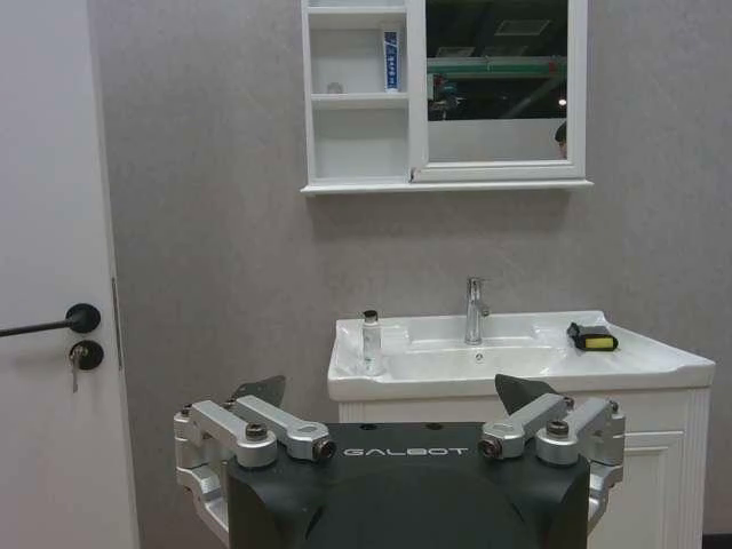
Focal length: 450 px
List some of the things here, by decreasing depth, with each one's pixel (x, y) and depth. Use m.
silver faucet: [477, 310]; 1.292 m
white sink: [424, 357]; 1.256 m
toothpaste tube: [390, 36]; 1.251 m
white vanity cabinet: [400, 95]; 1.214 m
black and yellow object: [585, 337]; 1.205 m
clear bottle: [372, 349]; 1.024 m
white door: [644, 509]; 0.963 m
white vanity cabinet: [658, 503]; 0.962 m
white door: [65, 469]; 0.797 m
silver key: [78, 352]; 0.769 m
black door handle: [81, 318]; 0.763 m

